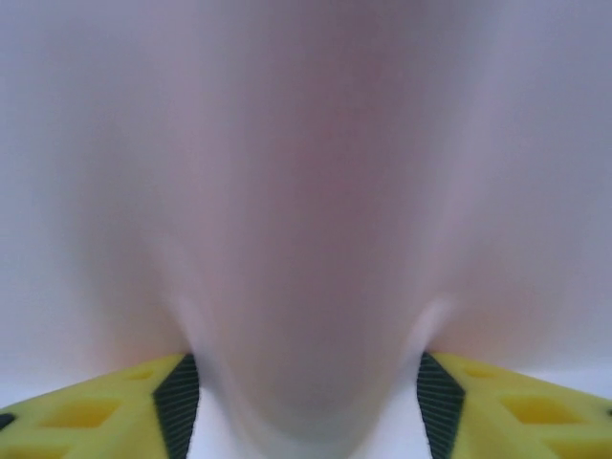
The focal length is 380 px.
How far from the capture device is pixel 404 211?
7.0cm

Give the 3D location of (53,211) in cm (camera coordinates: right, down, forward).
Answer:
(-4.8, -0.4, 7.1)

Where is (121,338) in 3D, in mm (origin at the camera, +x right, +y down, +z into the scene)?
(-42, 25, 88)

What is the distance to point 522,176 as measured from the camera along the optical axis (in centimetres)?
6.7

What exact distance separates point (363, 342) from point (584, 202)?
0.05 metres

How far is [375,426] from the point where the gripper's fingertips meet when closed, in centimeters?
2.8

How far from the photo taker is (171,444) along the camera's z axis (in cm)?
7.7

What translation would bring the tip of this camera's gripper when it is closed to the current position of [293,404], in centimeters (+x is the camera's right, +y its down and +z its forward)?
(-0.4, 1.0, 0.5)

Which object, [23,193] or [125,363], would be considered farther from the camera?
[125,363]

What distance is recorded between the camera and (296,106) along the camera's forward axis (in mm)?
61

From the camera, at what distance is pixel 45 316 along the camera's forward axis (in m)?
0.09

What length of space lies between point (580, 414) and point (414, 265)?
0.04 metres

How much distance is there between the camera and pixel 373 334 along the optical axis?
0.278 feet

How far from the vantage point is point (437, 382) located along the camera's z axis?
80 millimetres

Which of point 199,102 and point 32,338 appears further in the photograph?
point 32,338

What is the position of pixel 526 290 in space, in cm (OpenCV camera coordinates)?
(4.8, 1.3, 8.0)

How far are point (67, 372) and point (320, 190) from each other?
80 mm

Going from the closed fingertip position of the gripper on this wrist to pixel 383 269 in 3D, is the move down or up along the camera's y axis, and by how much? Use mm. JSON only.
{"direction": "up", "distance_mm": 27}

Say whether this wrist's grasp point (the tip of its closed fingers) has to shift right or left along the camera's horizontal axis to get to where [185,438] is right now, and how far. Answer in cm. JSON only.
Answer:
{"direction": "left", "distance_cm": 2.8}

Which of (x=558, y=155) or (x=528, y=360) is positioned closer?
(x=558, y=155)

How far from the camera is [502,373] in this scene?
75mm

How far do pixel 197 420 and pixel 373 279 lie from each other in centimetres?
6.5

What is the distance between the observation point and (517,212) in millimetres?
70

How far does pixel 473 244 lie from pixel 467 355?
3.2 centimetres

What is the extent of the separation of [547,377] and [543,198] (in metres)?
0.05
